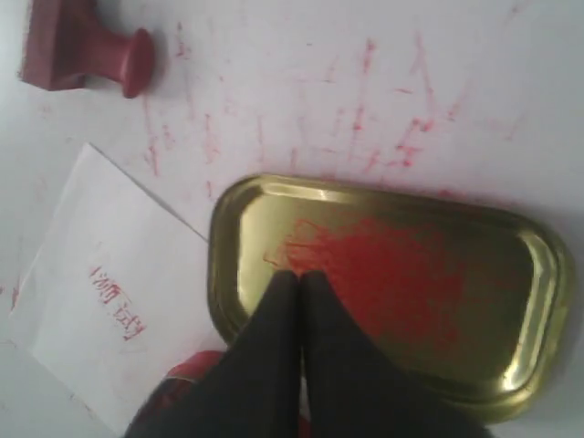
1. Let me know whether the point at <103, 32> is farther from the camera than 3 inches.
Options: No | Yes
Yes
2. how much farther is the small red imprint at <114, 306> compared to the point at <554, 368>
Options: 2.7 inches | 4.2 inches
2.7 inches
3. Which has the larger distance to the camera, the point at <34, 289> or the point at <551, 57>?
Options: the point at <551, 57> | the point at <34, 289>
the point at <34, 289>
4. camera to the point at <391, 45> distance pls
Options: 12.0 inches | 6.1 inches | 3.1 inches
6.1 inches
